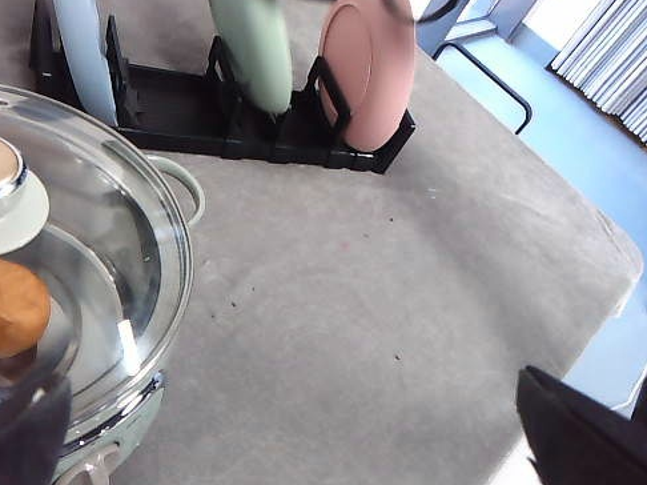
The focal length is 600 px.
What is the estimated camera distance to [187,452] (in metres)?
0.442

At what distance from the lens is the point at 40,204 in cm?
31.4

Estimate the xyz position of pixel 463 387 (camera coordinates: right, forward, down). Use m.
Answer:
(0.138, 0.600, 0.142)

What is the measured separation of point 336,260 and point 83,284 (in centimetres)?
26.9

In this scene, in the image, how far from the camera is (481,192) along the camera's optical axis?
84.5 cm

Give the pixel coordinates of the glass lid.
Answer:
(8, 256)

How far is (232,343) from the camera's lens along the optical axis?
20.34 inches

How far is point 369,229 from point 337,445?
0.267 meters

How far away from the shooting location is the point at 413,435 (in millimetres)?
537

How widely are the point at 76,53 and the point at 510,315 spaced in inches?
20.63

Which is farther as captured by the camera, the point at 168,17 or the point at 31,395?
the point at 168,17

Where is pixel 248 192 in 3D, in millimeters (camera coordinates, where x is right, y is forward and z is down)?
(-81, 645, -54)

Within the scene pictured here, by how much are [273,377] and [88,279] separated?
0.172 m

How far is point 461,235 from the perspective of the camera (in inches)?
29.98

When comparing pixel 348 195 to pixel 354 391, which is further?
pixel 348 195

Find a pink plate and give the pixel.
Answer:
(366, 61)

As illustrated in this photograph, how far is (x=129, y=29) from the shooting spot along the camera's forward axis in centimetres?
74.2

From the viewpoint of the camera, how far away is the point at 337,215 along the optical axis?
68.3cm

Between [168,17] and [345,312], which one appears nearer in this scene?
[345,312]
